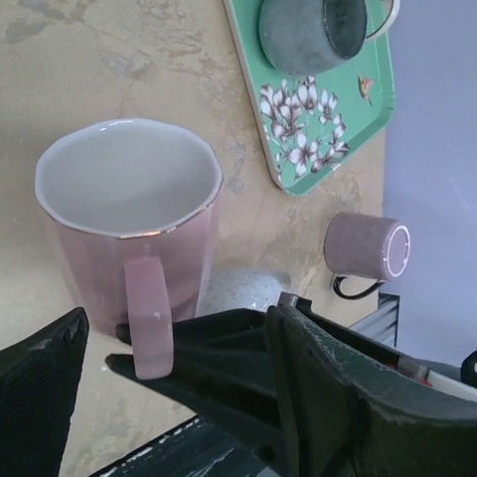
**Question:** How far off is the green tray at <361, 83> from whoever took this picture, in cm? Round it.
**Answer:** Approx. 60 cm.

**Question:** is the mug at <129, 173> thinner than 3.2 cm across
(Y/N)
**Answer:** N.

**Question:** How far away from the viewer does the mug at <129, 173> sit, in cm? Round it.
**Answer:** Approx. 20 cm.

